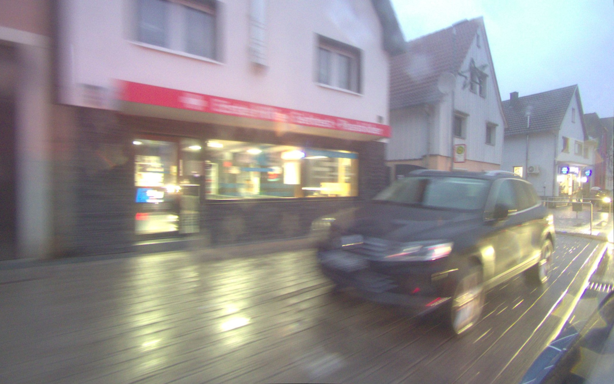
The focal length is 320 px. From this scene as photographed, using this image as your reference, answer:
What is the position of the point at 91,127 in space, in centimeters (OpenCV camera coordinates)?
(-380, -105, 572)

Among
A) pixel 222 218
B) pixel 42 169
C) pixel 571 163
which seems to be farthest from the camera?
pixel 571 163

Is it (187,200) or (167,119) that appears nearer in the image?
(167,119)

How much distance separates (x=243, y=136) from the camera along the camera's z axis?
7351 millimetres

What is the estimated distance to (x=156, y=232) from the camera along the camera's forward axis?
265 inches

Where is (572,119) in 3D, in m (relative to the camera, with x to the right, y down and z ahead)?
(24.02, -5.93, 28.24)

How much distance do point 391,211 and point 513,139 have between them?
1281 inches

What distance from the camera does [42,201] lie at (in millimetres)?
5345

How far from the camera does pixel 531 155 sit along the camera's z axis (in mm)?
28446

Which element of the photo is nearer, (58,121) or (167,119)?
(58,121)

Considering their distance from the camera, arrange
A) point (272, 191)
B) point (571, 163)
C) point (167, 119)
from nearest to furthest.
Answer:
point (167, 119), point (272, 191), point (571, 163)

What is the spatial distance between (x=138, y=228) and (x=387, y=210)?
4905mm

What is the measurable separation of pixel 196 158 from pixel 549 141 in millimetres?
31118

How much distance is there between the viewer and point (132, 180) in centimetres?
623

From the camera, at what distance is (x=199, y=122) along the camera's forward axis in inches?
268

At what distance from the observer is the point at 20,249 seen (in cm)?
539

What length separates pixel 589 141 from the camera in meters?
33.7

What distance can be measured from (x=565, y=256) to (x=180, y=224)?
8.53m

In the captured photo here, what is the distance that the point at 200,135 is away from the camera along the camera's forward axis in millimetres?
6882

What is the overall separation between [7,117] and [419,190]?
7.03 m

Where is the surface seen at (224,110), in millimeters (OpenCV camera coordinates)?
(-1506, -1438, 6091)

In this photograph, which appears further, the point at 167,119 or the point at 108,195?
the point at 167,119

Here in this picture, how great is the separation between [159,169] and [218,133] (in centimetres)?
146
